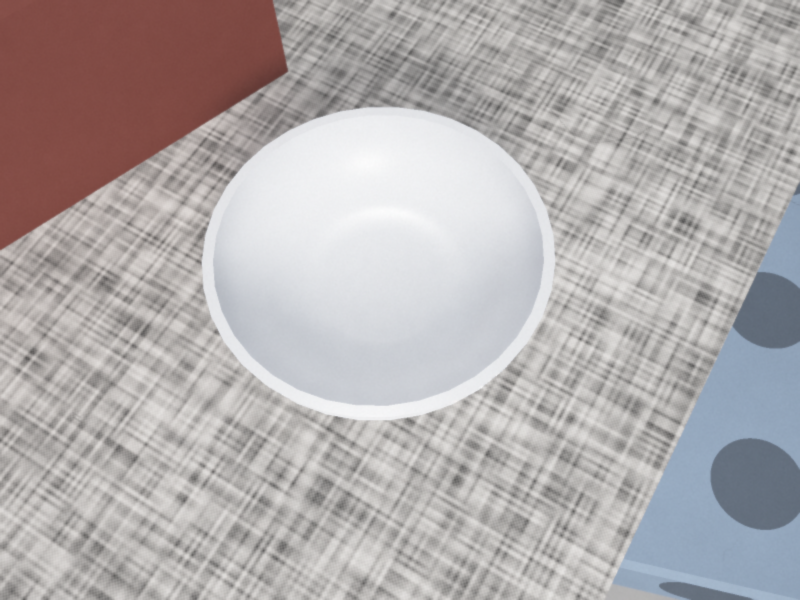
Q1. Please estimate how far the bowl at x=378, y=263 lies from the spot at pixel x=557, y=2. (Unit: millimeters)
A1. Straight line: 124 millimeters.

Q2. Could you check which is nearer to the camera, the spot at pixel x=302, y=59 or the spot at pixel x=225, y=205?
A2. The closer one is the spot at pixel x=225, y=205.

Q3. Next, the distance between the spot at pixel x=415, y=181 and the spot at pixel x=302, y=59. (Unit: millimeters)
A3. My estimate is 70 millimeters.

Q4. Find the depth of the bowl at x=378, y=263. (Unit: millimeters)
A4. It's about 263 millimeters away.

